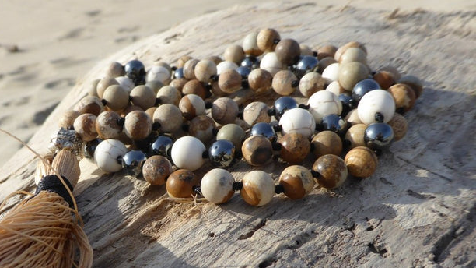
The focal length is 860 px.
Is the black cord wrap at 56,186 more distant from the camera than 5 inches?
[1] Yes [2] No
[1]
How far does the mala necklace at 243,119 lie from the point of view of this shot?
[1] 5.5 inches [2] 3.5 inches [3] 8.7 inches [4] 2.2 inches
[3]
Is the separation between the brown stone bead at 330,171 and the camera under 14 inches?
[1] No [2] Yes
[2]
